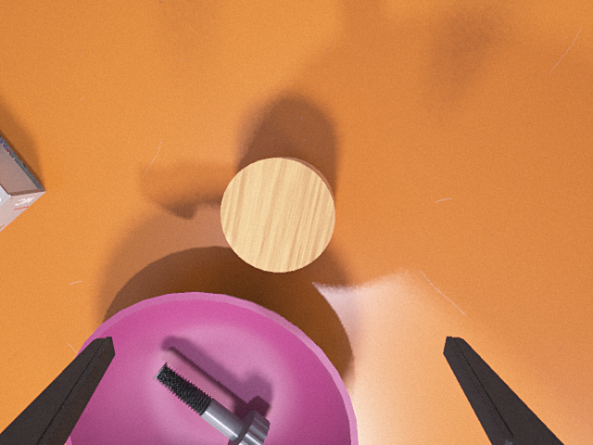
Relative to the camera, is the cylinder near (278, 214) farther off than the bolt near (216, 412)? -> no
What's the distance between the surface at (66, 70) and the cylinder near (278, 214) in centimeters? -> about 12.1 centimetres
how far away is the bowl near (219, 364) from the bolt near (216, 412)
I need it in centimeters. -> about 2.2 centimetres
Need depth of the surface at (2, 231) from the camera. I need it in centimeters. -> about 20.0 centimetres
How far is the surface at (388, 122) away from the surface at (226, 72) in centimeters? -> about 7.5 centimetres
